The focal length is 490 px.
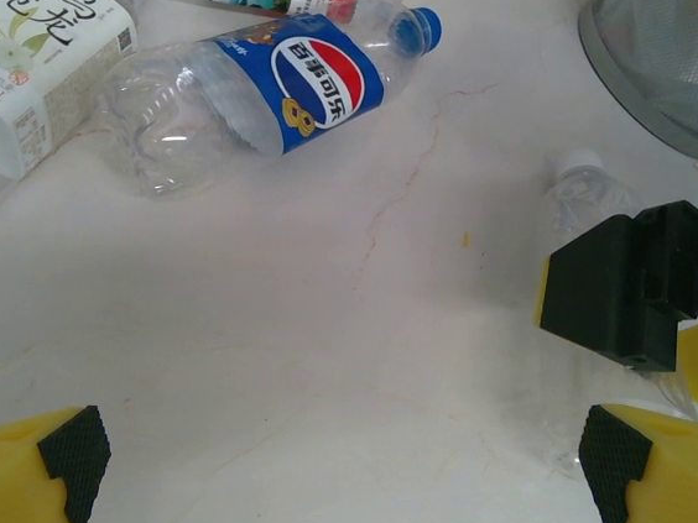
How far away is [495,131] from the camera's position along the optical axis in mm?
353

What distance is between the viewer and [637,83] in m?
0.425

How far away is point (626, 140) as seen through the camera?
41.9cm

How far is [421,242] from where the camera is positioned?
0.282 metres

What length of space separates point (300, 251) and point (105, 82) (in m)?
0.115

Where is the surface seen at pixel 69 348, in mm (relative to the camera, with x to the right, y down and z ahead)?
(-111, 34, 189)

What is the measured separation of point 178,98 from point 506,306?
208 millimetres

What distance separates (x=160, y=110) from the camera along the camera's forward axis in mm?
192

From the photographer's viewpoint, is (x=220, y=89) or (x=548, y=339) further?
(x=548, y=339)

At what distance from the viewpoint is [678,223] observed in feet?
0.607

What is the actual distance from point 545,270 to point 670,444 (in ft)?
0.531

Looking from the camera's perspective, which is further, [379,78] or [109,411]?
[379,78]

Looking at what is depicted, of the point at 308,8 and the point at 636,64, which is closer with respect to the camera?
the point at 308,8

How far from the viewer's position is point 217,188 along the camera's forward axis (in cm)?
24.5

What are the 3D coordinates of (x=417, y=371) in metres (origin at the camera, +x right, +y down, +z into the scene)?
(0.034, 0.055, 0.246)

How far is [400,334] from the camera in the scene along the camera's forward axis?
25.1cm

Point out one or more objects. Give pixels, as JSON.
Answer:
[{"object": "clear bottle", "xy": [579, 191]}]

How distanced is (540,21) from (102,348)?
459 millimetres
